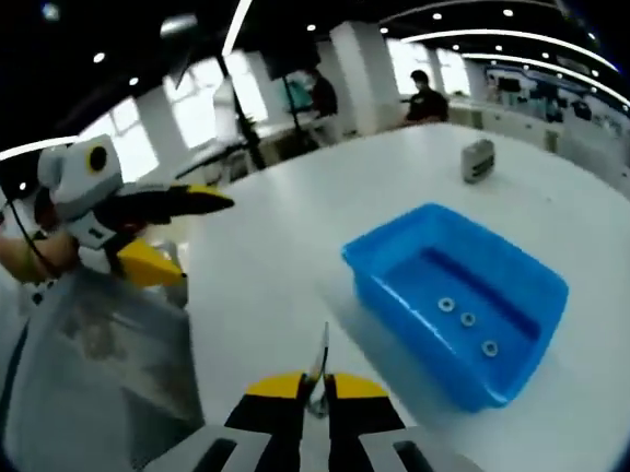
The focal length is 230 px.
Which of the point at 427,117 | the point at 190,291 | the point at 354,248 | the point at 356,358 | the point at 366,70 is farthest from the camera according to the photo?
the point at 366,70

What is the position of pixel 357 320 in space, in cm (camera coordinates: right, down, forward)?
(3.7, 7.3, 19.0)

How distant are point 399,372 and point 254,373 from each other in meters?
0.12

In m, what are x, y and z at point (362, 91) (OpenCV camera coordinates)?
(0.784, -2.460, 3.302)

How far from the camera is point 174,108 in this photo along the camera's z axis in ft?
9.57

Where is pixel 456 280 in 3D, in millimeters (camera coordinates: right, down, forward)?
(138, 40, 193)

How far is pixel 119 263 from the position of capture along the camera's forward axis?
0.11 meters

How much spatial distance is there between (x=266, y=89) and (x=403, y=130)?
3.65 meters

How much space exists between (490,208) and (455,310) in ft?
0.72

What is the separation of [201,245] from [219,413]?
0.31 metres

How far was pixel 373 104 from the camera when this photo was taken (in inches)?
129.96

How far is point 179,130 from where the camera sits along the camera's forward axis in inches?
122.89

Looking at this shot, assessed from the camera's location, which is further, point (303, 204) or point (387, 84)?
point (387, 84)

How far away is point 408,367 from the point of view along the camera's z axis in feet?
0.47

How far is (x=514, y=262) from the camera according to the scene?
5.57 inches

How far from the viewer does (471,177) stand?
0.35 metres

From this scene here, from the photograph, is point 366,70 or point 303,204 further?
point 366,70

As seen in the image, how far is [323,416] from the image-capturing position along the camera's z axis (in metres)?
0.12

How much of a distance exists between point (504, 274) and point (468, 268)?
0.04 m

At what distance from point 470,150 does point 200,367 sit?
504mm

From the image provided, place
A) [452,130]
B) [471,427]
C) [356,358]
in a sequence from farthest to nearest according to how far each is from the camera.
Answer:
[452,130]
[356,358]
[471,427]

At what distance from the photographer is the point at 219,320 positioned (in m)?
0.23

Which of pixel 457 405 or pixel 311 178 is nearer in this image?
pixel 457 405
